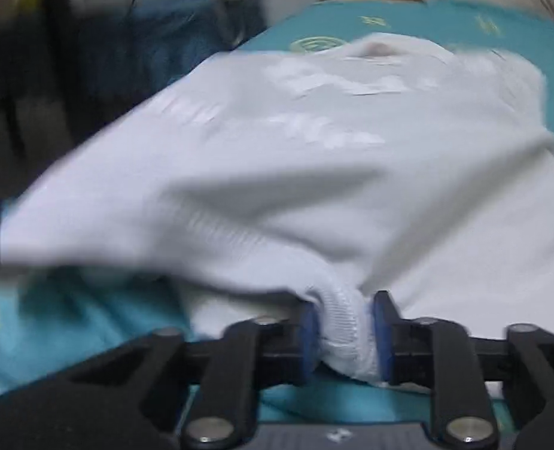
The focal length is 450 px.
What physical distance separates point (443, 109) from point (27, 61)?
1162 millimetres

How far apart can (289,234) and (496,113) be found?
11.7cm

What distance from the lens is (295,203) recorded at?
0.153 metres

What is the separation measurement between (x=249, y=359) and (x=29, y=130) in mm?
1540

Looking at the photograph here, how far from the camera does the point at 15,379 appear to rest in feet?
0.557

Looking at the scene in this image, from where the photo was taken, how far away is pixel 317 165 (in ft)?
0.493

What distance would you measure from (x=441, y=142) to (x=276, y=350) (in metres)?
0.110

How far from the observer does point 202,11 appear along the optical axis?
0.854 m

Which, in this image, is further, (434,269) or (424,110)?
(424,110)

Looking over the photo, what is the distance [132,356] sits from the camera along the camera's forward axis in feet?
0.276

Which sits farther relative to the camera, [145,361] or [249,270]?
[249,270]

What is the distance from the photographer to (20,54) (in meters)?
0.981

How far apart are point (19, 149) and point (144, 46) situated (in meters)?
0.633

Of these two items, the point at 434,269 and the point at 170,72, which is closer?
the point at 434,269

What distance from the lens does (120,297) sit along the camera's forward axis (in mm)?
174

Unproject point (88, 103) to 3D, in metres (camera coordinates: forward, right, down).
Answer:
(0.779, -0.367, -0.223)

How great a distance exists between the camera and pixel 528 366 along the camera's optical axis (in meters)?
0.069

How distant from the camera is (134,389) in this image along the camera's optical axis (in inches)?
2.74

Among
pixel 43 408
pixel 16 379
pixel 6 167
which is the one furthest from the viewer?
pixel 6 167

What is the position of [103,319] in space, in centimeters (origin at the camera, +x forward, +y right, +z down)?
(17.1, -7.2, 3.9)

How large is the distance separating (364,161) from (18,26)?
1.153 metres

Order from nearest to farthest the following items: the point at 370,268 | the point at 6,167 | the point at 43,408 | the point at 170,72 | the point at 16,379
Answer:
the point at 43,408 < the point at 370,268 < the point at 16,379 < the point at 170,72 < the point at 6,167

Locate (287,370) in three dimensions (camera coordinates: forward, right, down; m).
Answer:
(0.092, 0.002, 0.031)
